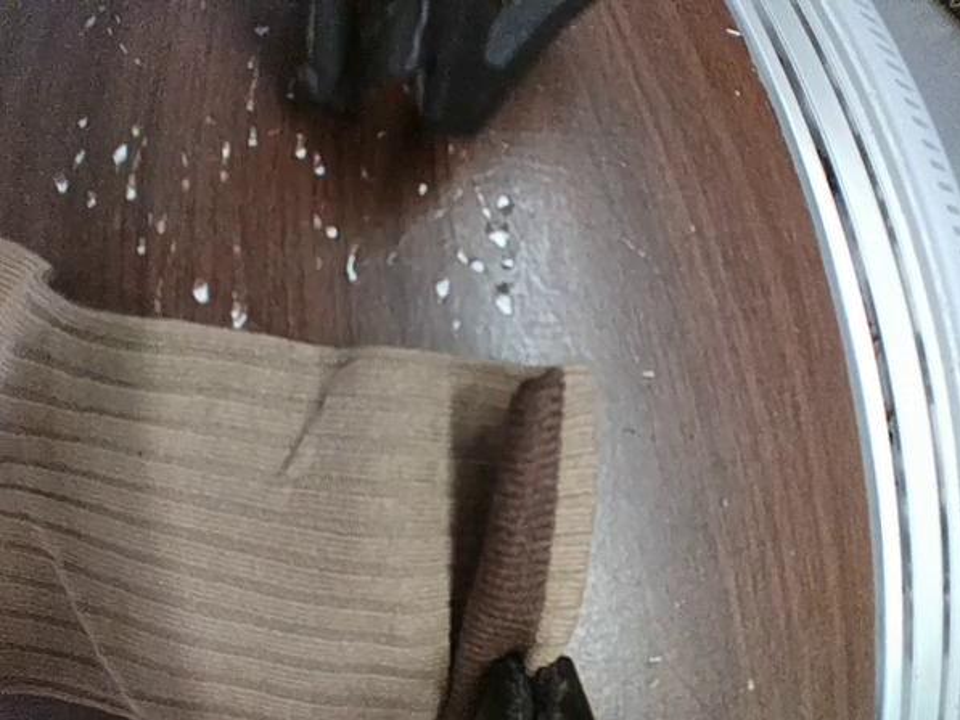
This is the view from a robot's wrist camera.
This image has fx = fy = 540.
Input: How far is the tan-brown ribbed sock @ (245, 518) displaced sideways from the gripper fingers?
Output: 50 mm left
